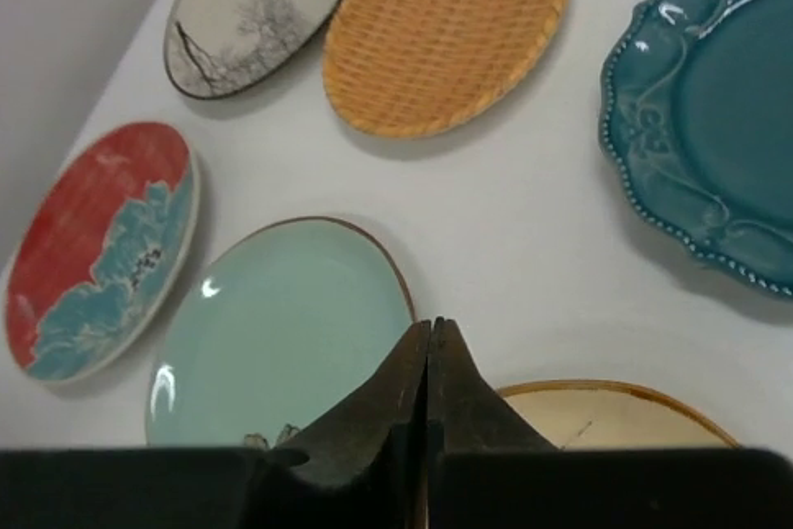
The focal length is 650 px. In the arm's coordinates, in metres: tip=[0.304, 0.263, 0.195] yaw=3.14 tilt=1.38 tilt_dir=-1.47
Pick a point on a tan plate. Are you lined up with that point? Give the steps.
Tan plate: at (618, 413)
Spot straight below the gripper: (631, 455)
Error right in the picture ≈ -0.001 m
Error up in the picture ≈ 0.015 m
Picture right, in the arm's axes = (cos(yaw), sin(yaw)) = (cos(3.14), sin(3.14)) = (-1.000, 0.002)
Picture up, in the arm's axes = (-sin(yaw), cos(yaw)) = (-0.002, -1.000)
Move = error right × picture right + error up × picture up = -0.001 × (-1.000, 0.002) + 0.015 × (-0.002, -1.000) = (0.001, -0.015) m
Target = tip + move = (0.304, 0.263) + (0.001, -0.015) = (0.305, 0.248) m
Length of the move = √(0.001² + (-0.015)²) = 0.015 m
Lined up (within 0.02 m)? 0.015 < 0.02, so yes
